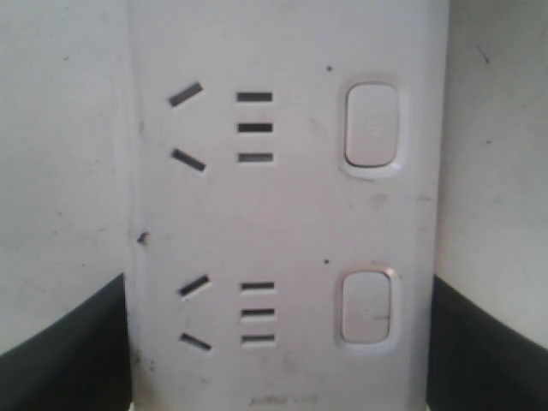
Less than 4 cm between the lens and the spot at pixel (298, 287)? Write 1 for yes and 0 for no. 0
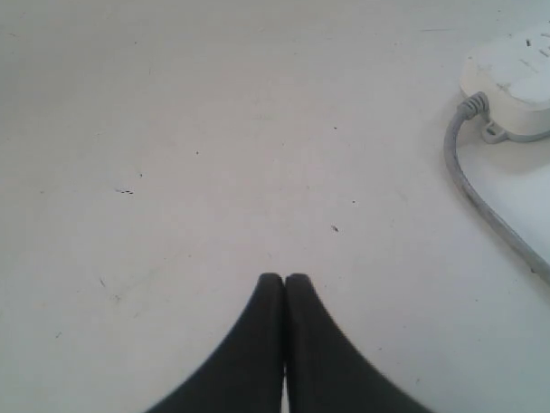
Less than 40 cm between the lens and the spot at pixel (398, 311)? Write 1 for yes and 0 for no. 1
